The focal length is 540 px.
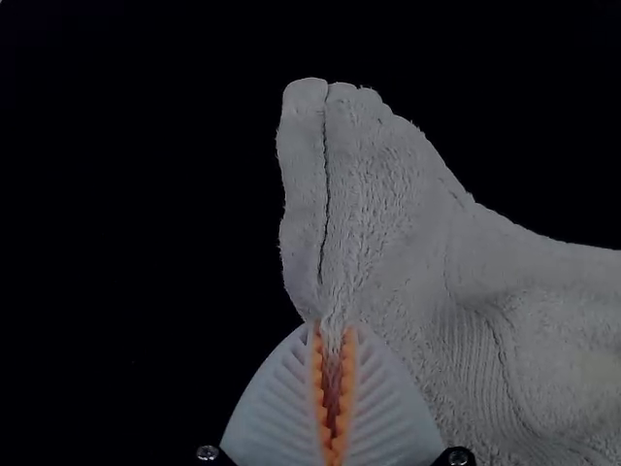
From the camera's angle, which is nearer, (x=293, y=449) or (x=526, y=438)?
(x=293, y=449)

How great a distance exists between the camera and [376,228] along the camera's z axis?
0.481 feet

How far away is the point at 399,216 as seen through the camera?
0.150 m

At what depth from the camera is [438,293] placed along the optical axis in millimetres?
149

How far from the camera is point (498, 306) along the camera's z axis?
0.148 metres

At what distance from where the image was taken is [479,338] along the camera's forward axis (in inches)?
5.77

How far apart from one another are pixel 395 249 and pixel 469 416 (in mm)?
52

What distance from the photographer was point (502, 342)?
144mm

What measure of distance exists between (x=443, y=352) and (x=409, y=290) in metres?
0.020

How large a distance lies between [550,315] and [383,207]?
60 millimetres

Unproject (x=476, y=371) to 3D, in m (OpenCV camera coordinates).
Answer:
(0.039, 0.037, 0.144)

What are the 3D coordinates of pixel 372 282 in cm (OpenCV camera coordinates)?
(0.9, 1.0, 14.3)

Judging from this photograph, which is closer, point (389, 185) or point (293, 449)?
point (293, 449)

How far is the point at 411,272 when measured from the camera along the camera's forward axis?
0.148m

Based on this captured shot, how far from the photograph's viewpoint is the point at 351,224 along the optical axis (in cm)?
14.5

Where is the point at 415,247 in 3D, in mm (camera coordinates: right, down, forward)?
(22, 1, 150)

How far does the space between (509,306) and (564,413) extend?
0.038 metres

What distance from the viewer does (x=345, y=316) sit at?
0.451 feet

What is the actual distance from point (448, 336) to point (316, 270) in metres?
0.042

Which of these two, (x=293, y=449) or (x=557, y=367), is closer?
(x=293, y=449)

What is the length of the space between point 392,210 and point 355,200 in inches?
0.43
